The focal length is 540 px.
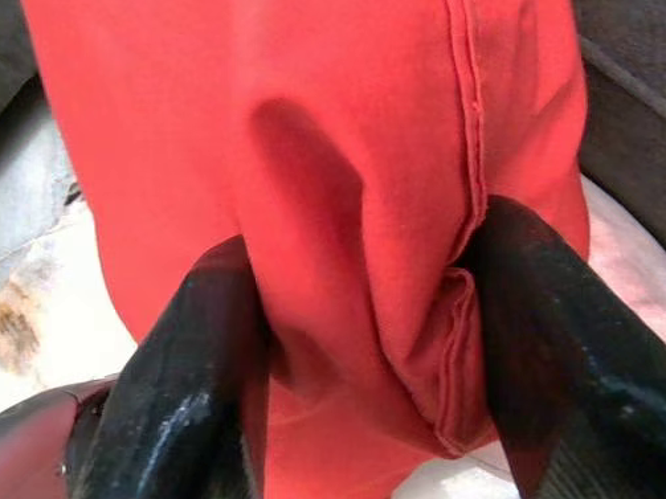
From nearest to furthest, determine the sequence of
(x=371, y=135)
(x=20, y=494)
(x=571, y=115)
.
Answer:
(x=371, y=135), (x=571, y=115), (x=20, y=494)

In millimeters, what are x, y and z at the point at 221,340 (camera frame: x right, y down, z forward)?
(-13, 11, 61)

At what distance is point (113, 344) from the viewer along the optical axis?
0.69 m

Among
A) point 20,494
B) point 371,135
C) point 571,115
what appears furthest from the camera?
point 20,494

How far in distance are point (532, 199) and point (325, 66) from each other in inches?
1.88

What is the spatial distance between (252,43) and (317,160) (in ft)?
0.06

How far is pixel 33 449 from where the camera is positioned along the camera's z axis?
272 mm

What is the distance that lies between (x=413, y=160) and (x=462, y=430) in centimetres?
3.9

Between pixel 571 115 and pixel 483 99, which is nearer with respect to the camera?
pixel 483 99

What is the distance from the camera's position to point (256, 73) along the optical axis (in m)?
0.07

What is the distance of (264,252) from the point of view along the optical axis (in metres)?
0.07

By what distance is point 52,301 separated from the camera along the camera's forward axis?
30.54 inches

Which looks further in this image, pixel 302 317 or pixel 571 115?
pixel 571 115

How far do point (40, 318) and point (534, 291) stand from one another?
0.85 m

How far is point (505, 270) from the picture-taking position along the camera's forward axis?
70 mm

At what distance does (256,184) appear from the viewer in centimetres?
6.7

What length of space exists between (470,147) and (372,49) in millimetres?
18

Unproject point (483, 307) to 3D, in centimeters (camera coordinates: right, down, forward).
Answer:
(2.1, 0.8, 7.5)

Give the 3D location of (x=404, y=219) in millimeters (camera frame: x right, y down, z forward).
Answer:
(9, -4, 68)

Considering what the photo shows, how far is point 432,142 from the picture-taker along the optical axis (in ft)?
0.22

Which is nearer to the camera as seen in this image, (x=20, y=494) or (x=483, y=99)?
(x=483, y=99)

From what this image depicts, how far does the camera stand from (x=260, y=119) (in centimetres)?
6.5
